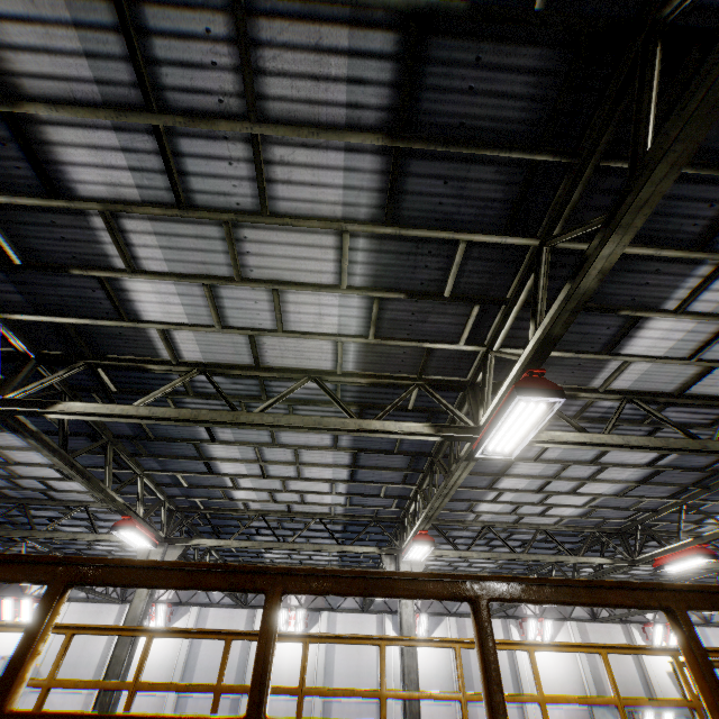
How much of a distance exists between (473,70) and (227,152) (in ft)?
8.11

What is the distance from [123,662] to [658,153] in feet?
46.1

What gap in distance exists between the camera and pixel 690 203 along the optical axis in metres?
4.01

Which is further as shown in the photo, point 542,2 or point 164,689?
point 164,689

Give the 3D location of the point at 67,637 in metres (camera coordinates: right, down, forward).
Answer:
(-3.68, 3.51, 4.54)

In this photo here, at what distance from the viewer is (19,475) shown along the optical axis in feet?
33.8

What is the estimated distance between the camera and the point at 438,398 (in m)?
6.20

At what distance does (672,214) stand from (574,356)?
7.80 ft

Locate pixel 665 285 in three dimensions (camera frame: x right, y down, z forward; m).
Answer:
(4.12, -0.99, 4.84)

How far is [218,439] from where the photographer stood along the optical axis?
8422mm

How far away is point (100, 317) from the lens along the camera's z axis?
18.2 feet

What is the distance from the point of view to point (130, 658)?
9430 mm

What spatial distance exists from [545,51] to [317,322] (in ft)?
12.8

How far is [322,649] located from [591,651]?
21.9 meters

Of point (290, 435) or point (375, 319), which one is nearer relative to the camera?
point (375, 319)

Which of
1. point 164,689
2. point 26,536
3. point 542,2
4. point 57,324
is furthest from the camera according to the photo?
point 26,536

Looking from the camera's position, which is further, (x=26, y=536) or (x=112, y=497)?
(x=26, y=536)

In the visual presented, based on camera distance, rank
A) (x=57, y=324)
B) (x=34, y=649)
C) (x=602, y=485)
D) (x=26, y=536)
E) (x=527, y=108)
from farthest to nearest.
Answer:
(x=26, y=536)
(x=602, y=485)
(x=57, y=324)
(x=527, y=108)
(x=34, y=649)

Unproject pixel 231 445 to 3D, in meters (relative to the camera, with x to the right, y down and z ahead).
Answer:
(-3.00, 2.02, 8.46)

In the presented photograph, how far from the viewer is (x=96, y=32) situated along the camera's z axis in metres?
3.04

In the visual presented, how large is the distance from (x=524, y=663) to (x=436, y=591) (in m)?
28.0

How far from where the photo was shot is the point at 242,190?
4.02 m

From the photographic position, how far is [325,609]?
22875mm
